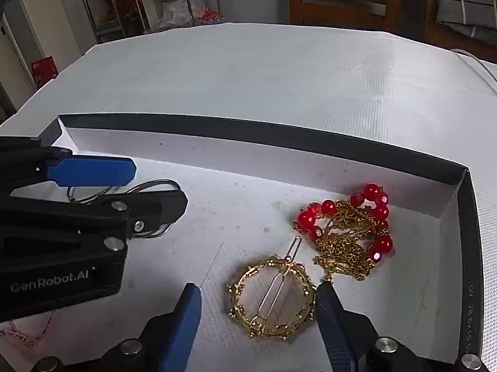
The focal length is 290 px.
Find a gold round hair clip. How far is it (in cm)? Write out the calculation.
Position in the image: (274, 305)
Edge pixels: (237, 322), (308, 277)
Apparent size = √((308 − 237)² + (322 − 277)²) = 84 px
Physical size ≈ 3.9 cm
Distance = focal length × physical size ÷ apparent size = 290 × 3.9 ÷ 84 = 13.5 cm
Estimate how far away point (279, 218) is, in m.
0.160
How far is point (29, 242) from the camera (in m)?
0.066
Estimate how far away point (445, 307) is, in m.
0.110
